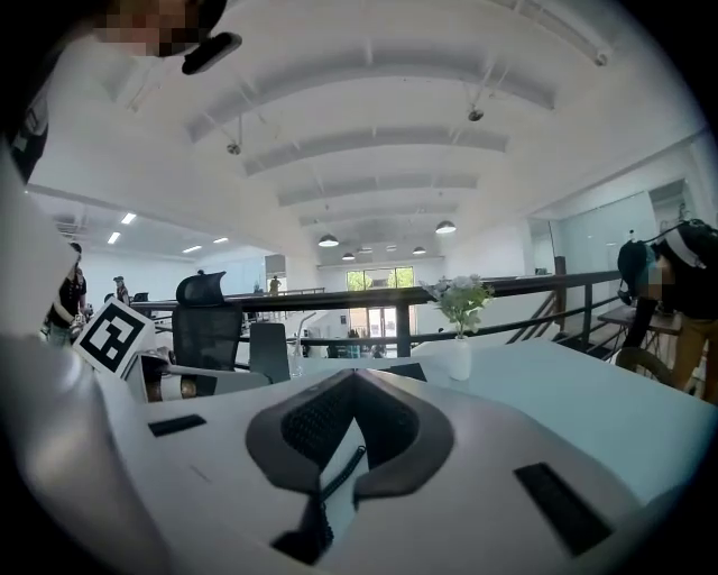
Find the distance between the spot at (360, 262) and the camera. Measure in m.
About 7.467 m from the camera.
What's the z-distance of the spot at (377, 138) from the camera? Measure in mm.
2578 mm from the camera.
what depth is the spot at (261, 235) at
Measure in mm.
Approximately 4260 mm.
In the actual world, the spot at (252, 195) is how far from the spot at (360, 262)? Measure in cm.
They're about 496.4 cm apart.
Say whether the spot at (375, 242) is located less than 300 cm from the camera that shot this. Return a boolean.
false
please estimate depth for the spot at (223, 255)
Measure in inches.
The camera is 208.3 in from the spot at (223, 255).
